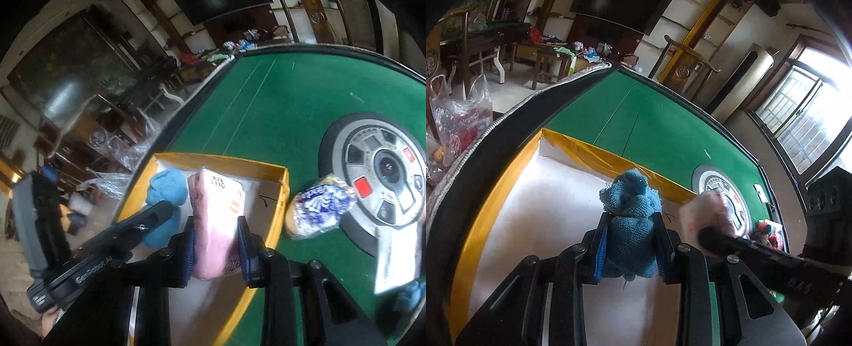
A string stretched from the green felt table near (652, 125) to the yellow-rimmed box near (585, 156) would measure 21.9 centimeters.
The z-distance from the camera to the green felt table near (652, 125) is 35.8 centimeters.
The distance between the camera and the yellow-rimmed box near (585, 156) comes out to 18.6 centimeters.
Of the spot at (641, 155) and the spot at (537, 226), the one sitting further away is the spot at (641, 155).
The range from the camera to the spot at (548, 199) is 16.0 centimeters.
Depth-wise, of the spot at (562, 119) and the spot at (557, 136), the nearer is the spot at (557, 136).
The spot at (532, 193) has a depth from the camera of 15.5 centimeters.
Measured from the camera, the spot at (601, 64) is 46.0 centimeters away.
